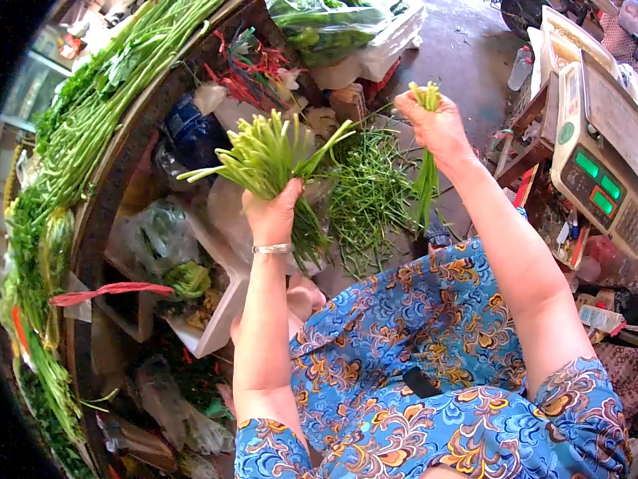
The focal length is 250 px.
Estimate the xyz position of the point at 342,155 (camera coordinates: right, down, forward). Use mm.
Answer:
(71, -275, 769)

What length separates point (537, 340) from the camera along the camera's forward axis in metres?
0.17

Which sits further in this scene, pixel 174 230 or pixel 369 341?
pixel 174 230

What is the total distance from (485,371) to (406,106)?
0.41m

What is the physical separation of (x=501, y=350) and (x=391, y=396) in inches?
7.43

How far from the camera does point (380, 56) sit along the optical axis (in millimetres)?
624

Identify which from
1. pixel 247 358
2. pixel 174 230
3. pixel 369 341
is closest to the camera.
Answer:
pixel 247 358

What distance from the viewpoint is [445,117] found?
0.24 metres

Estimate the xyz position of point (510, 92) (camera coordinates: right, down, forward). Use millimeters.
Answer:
(876, -720, 738)

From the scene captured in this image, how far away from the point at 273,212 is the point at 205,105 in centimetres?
26.7

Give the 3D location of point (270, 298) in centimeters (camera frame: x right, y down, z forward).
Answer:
(-6.4, 7.6, 30.7)

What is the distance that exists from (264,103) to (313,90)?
0.857 feet

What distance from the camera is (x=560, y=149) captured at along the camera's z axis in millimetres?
226

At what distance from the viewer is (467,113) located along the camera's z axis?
31.67 inches

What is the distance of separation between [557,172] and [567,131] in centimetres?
8.6

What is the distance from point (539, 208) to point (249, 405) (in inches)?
29.00

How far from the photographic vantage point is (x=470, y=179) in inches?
9.37

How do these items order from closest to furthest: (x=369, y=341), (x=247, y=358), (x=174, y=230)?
(x=247, y=358) < (x=369, y=341) < (x=174, y=230)

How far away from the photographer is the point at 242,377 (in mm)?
283

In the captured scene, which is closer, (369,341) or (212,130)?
(369,341)

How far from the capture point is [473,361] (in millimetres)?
291

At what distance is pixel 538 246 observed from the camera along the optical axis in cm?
19.6
